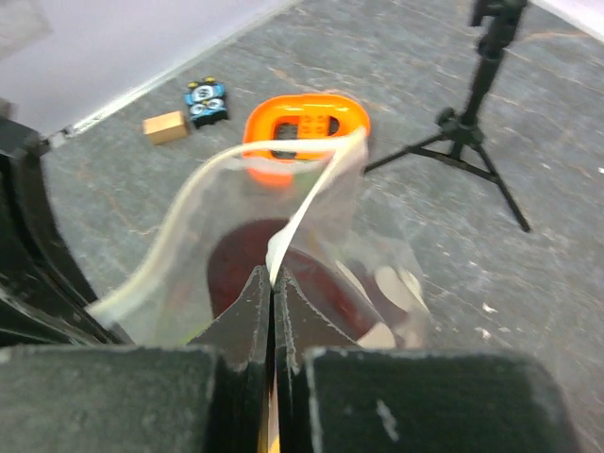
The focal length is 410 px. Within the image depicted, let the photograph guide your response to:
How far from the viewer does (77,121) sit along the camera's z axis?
1.965 ft

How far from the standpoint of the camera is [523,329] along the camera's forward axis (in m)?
0.387

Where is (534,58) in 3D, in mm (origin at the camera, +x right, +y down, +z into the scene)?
(289, -210, 524)

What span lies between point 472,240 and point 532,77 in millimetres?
236

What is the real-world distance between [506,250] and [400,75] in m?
0.259

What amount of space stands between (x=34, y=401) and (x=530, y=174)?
0.508 meters

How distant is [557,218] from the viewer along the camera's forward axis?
0.431 metres

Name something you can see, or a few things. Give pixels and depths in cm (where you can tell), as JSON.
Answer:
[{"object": "tape holder", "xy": [307, 123], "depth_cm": 48.0}, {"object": "small block", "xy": [164, 125], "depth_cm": 51.1}, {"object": "zipper", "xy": [191, 184]}, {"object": "blue toy", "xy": [205, 94], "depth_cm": 53.4}]

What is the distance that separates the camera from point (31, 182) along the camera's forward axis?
134 millimetres

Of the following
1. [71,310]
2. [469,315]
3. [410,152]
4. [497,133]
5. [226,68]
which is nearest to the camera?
[71,310]

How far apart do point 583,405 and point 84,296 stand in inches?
15.77

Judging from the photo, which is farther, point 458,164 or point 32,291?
point 458,164

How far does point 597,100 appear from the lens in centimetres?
48.8

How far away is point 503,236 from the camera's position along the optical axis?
42.9 centimetres

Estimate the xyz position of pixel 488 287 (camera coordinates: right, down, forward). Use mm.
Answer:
(181, 59, 407)

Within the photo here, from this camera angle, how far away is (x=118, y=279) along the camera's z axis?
451mm

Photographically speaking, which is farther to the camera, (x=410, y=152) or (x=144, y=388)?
(x=410, y=152)

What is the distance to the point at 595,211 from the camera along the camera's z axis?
43.0cm
